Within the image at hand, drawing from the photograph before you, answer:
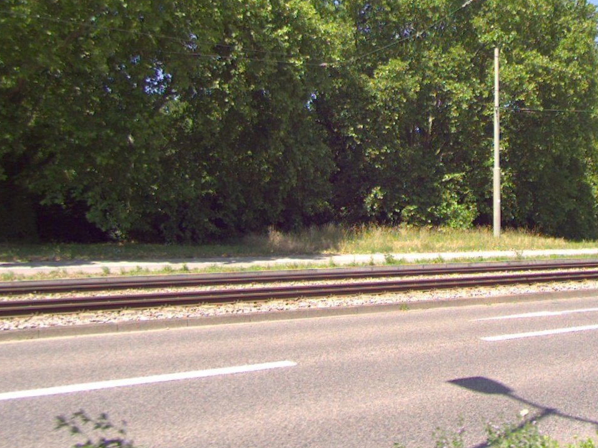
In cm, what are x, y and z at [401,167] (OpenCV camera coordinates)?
(627, -331, 3711)

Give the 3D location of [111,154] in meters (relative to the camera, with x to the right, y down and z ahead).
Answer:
(-6.50, -2.35, 22.21)

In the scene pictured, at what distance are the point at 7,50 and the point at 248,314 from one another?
541 inches

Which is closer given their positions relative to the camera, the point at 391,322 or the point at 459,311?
the point at 391,322

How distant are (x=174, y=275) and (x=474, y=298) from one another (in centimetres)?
797

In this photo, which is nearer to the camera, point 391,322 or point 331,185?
point 391,322

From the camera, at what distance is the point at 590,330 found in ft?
27.1

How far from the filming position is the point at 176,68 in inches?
813

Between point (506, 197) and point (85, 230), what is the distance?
2575 cm

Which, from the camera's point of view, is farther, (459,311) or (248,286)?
(248,286)

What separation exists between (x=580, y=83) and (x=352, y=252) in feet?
63.2

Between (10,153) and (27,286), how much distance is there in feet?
40.4

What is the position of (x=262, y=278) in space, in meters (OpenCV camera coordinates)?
(-0.83, 1.24, 14.89)

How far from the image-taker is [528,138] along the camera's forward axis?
36865 millimetres

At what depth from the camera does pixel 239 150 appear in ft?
90.2

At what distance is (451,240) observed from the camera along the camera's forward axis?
28.1 meters

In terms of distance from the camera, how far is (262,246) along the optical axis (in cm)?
2358

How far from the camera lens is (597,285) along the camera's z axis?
13.9m

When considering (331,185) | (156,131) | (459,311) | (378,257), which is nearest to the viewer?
(459,311)

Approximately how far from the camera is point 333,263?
18783 mm

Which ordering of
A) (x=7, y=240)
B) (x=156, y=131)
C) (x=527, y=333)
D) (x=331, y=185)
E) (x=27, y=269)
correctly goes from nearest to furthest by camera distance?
(x=527, y=333) < (x=27, y=269) < (x=156, y=131) < (x=7, y=240) < (x=331, y=185)

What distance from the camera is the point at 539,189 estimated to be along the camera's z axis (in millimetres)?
38448

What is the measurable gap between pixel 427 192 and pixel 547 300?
25478 millimetres
